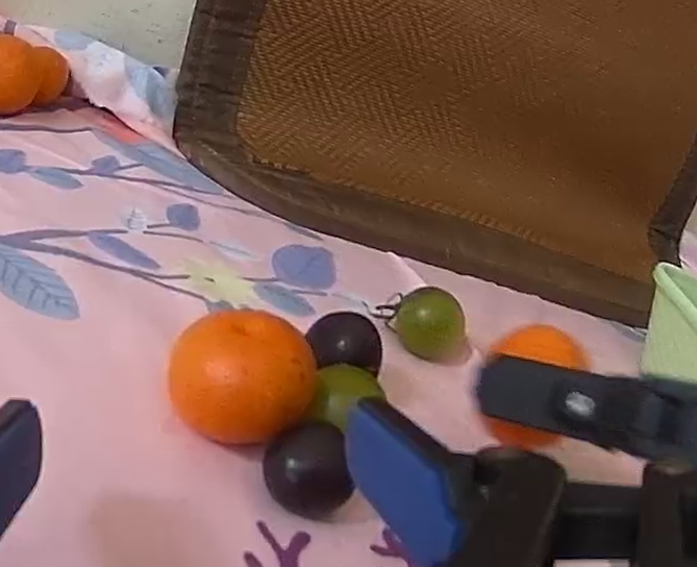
Input: is the spot at (500, 483) further away than 40 millimeters from cam
(Y/N)
Output: Y
Input: please estimate depth for the spot at (601, 349)
[millimeters] No need to be exact. Digits only.
Output: 420
Input: how far away is the spot at (392, 293) from the camera in this shot
[millimeters] No need to be exact. Digits only.
Output: 355
Input: camera to the spot at (148, 66) longer than camera to the spot at (150, 525)? (Y/N)
Output: Y
Input: Give an estimate of the distance between the spot at (601, 349) and the spot at (500, 483). [millimeters] No need to be exact. Digits only.
Output: 344
Input: Along the optical axis, what's the offset from the spot at (397, 253) to the spot at (514, 177)? [millimeters] No need to be exact. Digits only.
Output: 87
